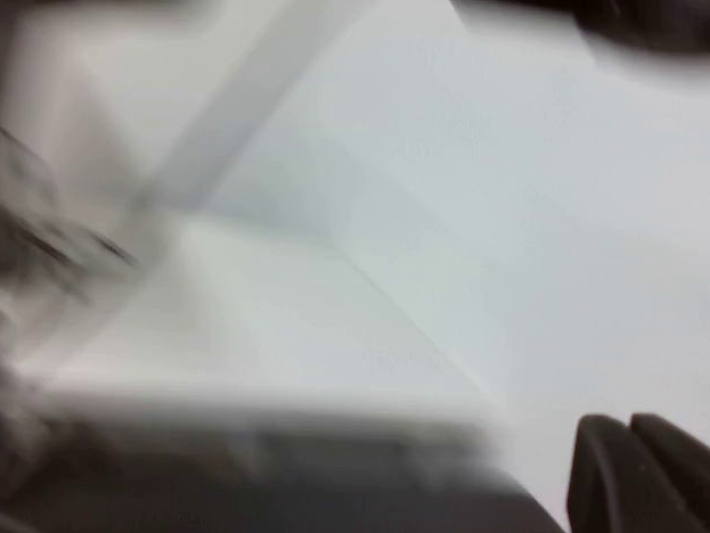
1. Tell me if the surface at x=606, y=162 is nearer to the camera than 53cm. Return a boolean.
False
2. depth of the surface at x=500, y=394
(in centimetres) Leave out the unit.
102.1
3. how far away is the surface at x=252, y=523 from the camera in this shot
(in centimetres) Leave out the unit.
68.7
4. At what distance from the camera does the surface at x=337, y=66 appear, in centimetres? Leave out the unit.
146.1
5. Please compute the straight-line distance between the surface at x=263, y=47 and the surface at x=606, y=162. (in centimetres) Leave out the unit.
88.6
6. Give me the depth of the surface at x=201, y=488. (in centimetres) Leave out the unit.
71.0
